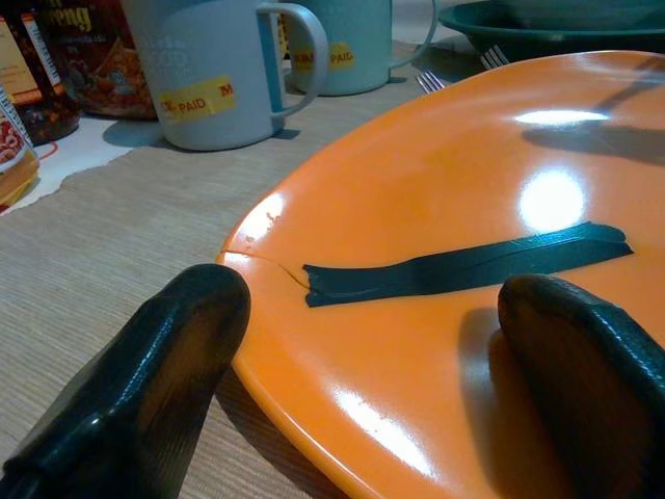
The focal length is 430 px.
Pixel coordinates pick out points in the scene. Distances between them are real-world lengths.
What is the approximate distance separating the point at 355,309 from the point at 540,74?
0.524 feet

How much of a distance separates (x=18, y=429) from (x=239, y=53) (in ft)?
0.610

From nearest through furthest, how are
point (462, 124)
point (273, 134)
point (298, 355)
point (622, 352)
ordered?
point (622, 352), point (298, 355), point (462, 124), point (273, 134)

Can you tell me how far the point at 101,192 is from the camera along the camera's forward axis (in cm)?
20.9

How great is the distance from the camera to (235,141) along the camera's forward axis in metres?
0.240

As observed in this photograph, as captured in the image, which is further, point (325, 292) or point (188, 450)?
point (325, 292)

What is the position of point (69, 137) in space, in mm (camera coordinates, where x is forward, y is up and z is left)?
(279, 75, 180)

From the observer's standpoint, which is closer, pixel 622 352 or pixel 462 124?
pixel 622 352

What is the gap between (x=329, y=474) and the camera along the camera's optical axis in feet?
0.246

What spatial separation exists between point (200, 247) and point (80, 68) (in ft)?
0.707

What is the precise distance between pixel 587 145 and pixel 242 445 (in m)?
0.165

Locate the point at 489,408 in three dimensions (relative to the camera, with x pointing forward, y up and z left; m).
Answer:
(0.089, -0.033, -0.032)

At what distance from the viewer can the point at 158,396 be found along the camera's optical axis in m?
0.064

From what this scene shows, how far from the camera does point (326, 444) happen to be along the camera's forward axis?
0.259 feet

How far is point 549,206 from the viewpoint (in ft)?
0.472

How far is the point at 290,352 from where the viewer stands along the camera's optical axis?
10.1 centimetres

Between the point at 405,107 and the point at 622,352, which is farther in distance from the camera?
the point at 405,107

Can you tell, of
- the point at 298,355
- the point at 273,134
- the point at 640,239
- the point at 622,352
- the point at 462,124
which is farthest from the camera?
the point at 273,134

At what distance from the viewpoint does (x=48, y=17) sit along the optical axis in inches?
10.53

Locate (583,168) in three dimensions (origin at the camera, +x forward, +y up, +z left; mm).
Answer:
(156, 30, -91)

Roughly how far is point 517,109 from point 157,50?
0.584 ft

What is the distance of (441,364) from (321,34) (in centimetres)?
18.0

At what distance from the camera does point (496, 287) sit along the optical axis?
4.63 inches
